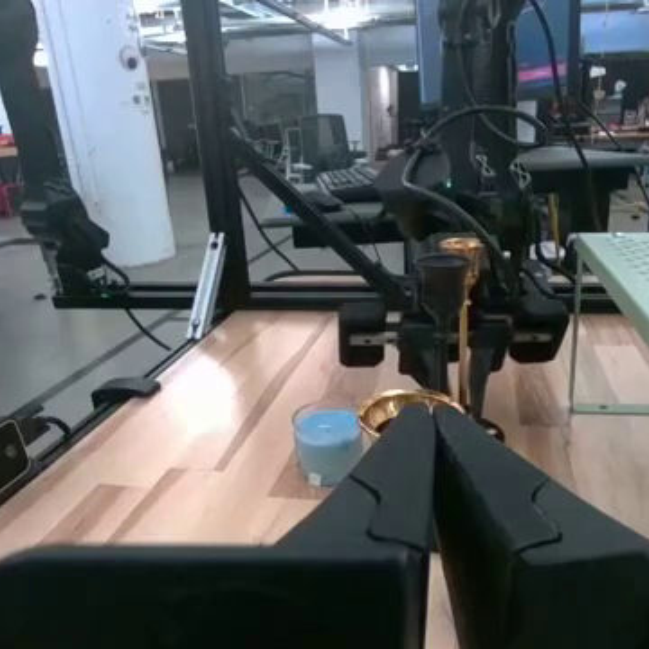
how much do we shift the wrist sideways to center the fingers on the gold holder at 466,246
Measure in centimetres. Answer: 5.2 centimetres right
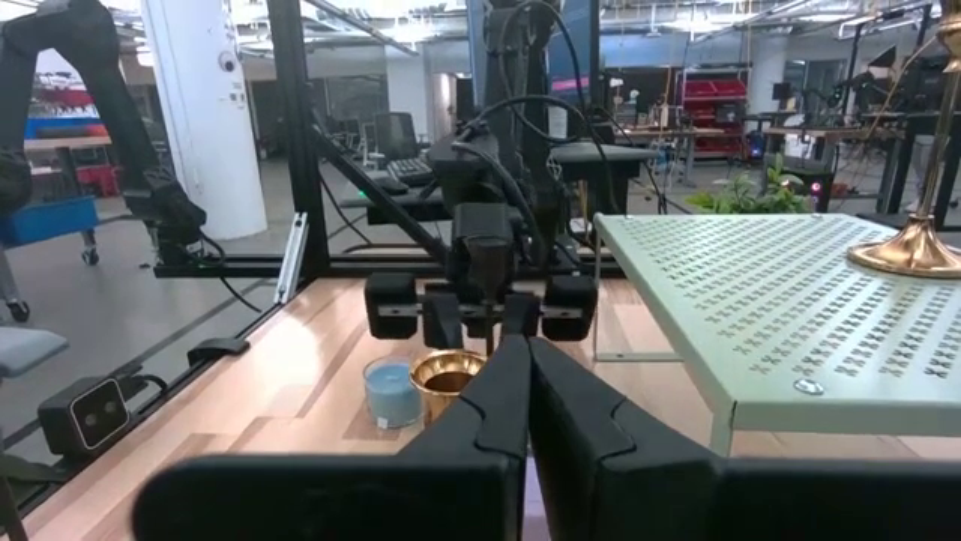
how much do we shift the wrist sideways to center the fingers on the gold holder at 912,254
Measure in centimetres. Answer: 25.2 centimetres right
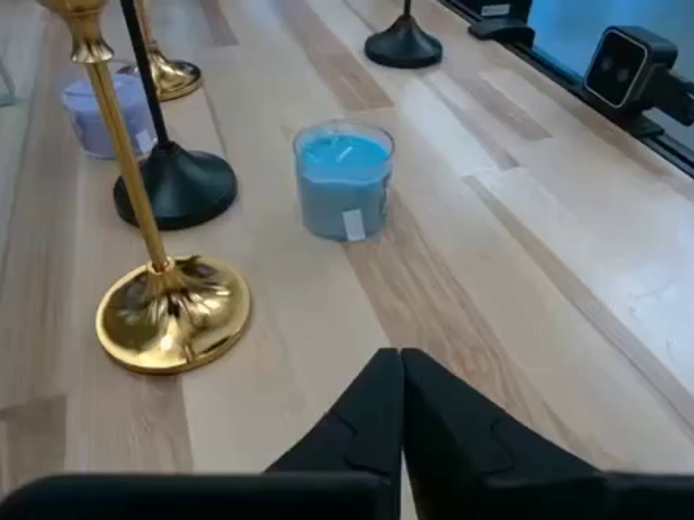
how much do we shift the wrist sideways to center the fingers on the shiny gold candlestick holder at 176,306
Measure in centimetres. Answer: 8.8 centimetres left
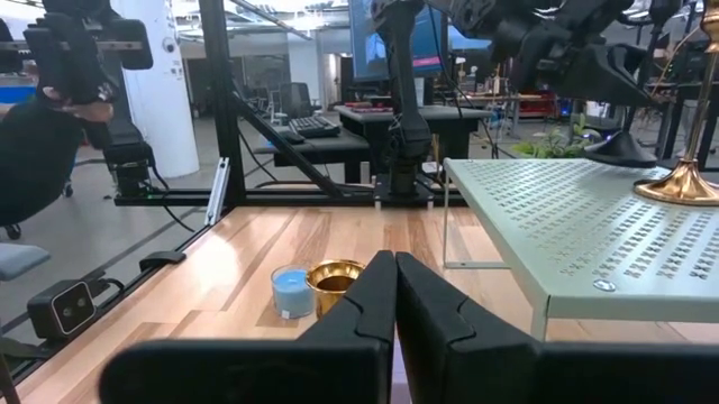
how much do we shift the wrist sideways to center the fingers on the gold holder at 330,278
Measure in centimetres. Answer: 2.7 centimetres left
